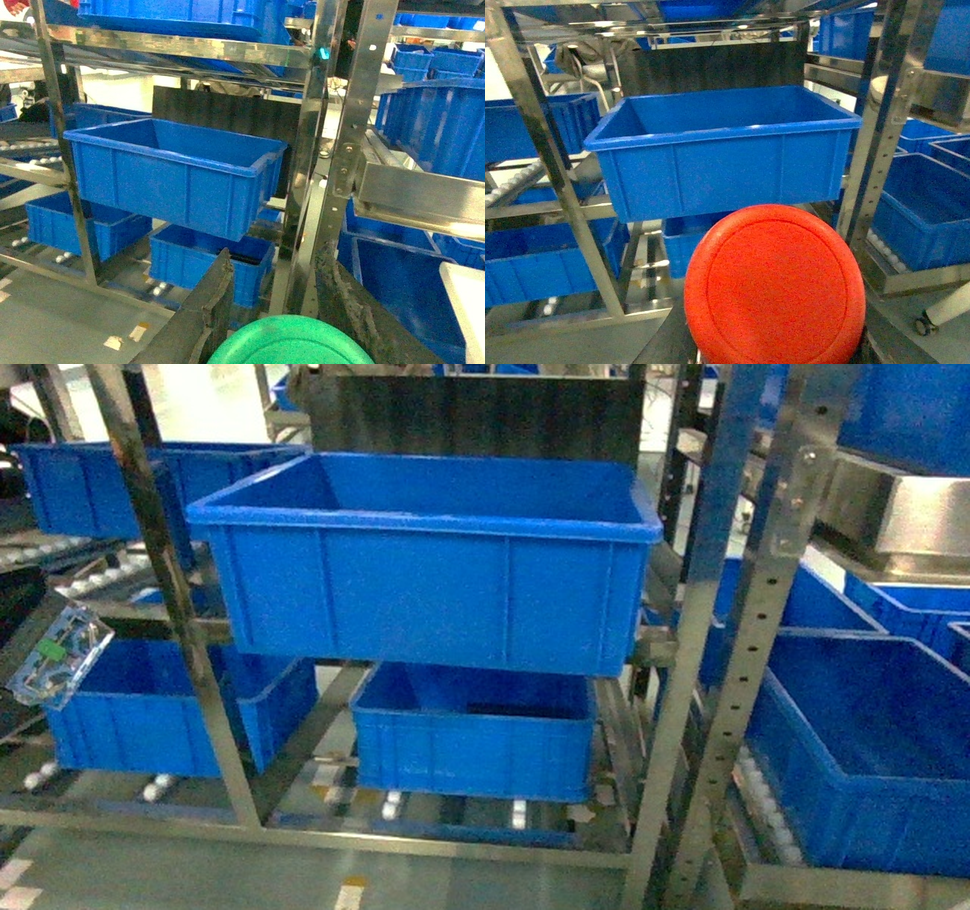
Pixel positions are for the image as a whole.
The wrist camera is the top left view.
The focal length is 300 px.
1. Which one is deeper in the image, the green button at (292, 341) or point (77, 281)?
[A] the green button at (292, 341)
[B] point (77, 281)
B
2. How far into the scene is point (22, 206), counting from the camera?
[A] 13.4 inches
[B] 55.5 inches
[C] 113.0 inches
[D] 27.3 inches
B
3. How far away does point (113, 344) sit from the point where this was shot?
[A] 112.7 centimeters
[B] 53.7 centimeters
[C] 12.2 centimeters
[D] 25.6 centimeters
A
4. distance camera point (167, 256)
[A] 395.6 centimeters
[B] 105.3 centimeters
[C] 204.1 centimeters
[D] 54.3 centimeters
B
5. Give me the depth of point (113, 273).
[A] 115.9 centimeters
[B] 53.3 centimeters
A
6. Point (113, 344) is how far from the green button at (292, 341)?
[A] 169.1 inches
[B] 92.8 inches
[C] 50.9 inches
C
